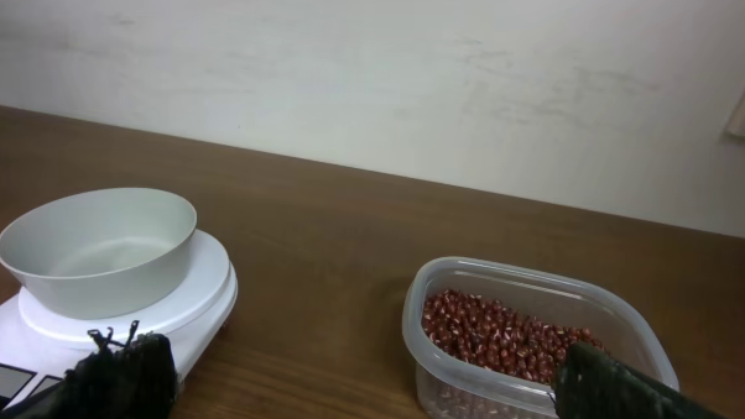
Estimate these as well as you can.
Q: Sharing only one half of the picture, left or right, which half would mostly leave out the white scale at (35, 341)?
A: Right
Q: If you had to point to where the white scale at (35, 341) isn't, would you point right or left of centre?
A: Right
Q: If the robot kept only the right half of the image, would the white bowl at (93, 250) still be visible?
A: No
